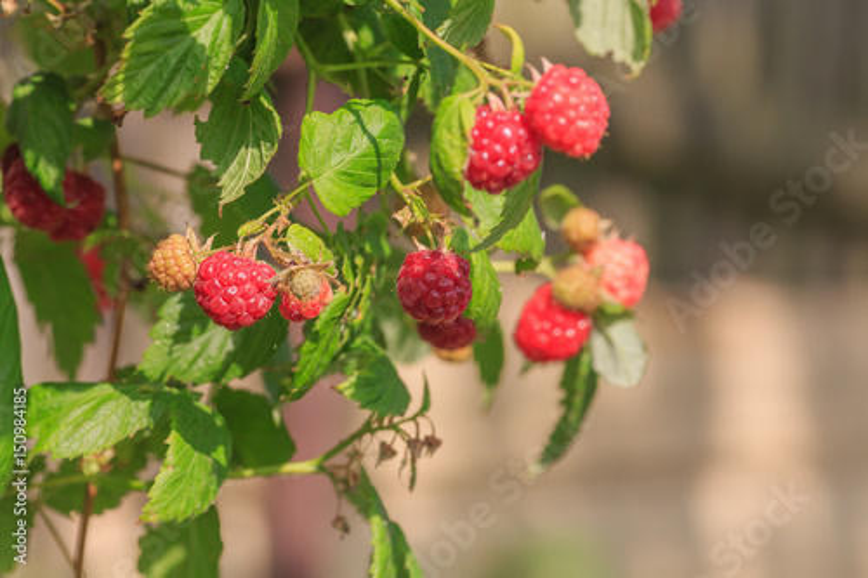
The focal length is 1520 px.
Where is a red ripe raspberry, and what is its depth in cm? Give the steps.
Pixel: (568, 111)
Edges: (549, 70), (589, 155)
Apparent span = √((589 - 549)² + (155 - 70)²) = 94 px
Physical span ≈ 2.2 cm
Distance from the camera = focal length · physical span / apparent span = 1520 · 2.2 / 94 = 35.6 cm
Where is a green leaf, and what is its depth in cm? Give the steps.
Pixel: (205, 346)
Edges: (144, 351), (285, 337)
Apparent span = √((285 - 144)² + (351 - 337)²) = 142 px
Physical span ≈ 3.9 cm
Distance from the camera = focal length · physical span / apparent span = 1520 · 3.9 / 142 = 41.7 cm
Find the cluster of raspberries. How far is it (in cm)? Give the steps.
Pixel: (236, 285)
Edges: (148, 264), (327, 304)
Apparent span = √((327 - 148)² + (304 - 264)²) = 183 px
Physical span ≈ 4.4 cm
Distance from the camera = focal length · physical span / apparent span = 1520 · 4.4 / 183 = 36.5 cm
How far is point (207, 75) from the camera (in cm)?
36.4
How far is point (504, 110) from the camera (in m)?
0.354
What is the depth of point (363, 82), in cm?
40.9
